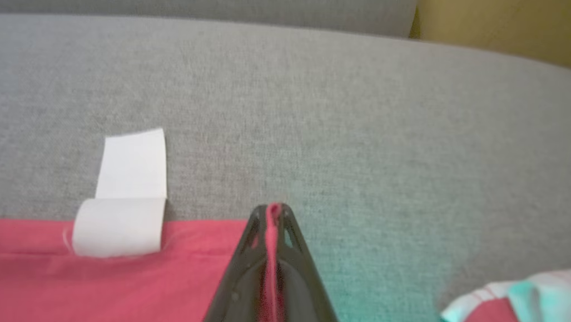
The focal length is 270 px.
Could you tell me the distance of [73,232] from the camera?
0.264ft

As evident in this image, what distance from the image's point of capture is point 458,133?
0.506 feet

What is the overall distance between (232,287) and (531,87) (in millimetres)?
244

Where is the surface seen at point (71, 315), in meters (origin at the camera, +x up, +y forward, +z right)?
(-0.046, 0.072, -0.064)

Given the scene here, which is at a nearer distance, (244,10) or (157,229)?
(157,229)

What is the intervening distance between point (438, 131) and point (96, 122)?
16.9 centimetres

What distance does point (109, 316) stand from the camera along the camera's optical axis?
0.074 m

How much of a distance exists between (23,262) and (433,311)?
142 millimetres

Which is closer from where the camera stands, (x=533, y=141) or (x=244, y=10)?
(x=533, y=141)

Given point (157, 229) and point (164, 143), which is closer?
point (157, 229)

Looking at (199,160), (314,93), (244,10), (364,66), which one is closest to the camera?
(199,160)

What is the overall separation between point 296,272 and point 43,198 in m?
0.100

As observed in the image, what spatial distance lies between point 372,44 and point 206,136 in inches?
5.28

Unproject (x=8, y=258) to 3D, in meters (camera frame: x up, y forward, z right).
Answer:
(-0.031, 0.077, -0.089)

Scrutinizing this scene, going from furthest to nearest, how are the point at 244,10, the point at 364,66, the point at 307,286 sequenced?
the point at 244,10, the point at 364,66, the point at 307,286

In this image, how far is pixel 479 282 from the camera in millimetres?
107

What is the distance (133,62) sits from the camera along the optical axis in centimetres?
14.6

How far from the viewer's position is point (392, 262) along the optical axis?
10.6cm

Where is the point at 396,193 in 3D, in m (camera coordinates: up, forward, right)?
(-0.014, 0.124, 0.049)

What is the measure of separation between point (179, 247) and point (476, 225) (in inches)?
4.90

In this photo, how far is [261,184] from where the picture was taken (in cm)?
11.5

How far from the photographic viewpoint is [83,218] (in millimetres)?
83

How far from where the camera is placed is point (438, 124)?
0.155 meters
